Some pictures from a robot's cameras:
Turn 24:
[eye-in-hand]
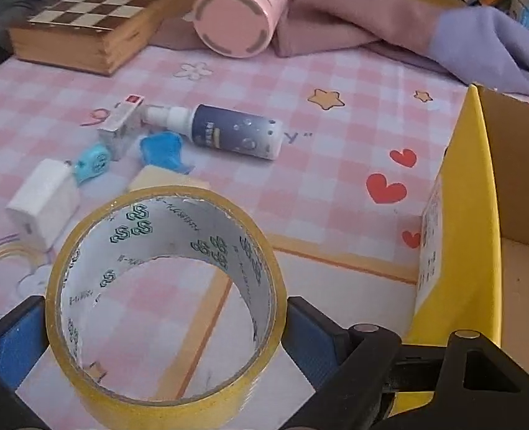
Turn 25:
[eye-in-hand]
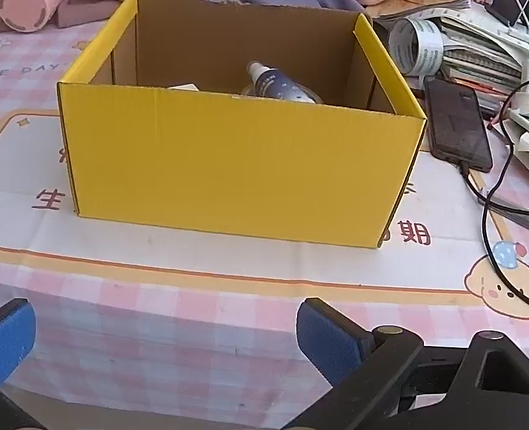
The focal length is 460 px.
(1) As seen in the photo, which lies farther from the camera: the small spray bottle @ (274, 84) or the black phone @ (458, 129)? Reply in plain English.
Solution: The black phone lies farther out.
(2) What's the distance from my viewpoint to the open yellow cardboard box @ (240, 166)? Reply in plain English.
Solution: About 31.0 centimetres.
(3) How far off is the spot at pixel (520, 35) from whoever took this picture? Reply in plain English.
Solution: It's 60.1 centimetres away.
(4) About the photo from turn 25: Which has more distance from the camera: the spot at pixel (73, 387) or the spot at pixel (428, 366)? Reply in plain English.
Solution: Looks like the spot at pixel (73, 387).
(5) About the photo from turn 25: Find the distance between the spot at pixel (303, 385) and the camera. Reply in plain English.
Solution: The camera is 33.3 centimetres from the spot at pixel (303, 385).
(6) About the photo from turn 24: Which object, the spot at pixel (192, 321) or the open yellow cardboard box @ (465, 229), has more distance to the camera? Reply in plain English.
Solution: The spot at pixel (192, 321) is the farther one.
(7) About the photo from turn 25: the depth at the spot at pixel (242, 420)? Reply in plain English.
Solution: That's 36.7 centimetres.
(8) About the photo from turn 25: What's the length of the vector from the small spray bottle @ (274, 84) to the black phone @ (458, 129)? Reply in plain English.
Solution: Somewhere around 25.0 centimetres.
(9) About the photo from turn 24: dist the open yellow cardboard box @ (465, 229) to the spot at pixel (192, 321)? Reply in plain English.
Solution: ~16.9 centimetres
